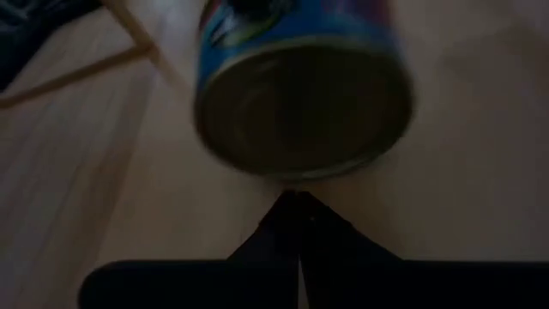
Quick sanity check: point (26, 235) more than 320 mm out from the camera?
no
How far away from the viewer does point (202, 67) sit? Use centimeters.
8.3 cm or so.
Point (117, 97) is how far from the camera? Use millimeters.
Its depth is about 255 mm.
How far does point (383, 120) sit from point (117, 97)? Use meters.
About 0.249 m, straight-line.
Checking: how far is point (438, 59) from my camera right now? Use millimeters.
155 mm, roughly.
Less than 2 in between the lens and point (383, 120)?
no
